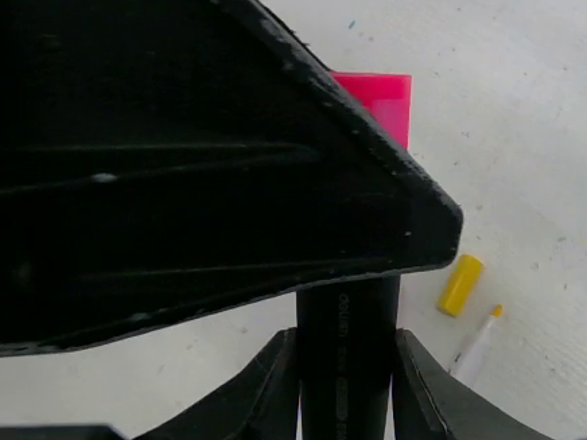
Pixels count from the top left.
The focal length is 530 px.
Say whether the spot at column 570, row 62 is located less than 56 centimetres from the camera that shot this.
yes
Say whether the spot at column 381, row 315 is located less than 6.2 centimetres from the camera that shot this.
no
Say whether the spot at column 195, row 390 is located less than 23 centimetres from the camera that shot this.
no
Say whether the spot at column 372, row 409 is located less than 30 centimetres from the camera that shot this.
yes
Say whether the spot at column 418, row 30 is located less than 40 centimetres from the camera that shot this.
yes
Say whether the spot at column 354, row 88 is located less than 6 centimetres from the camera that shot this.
no
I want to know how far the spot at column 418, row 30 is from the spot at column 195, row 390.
~25.0 centimetres
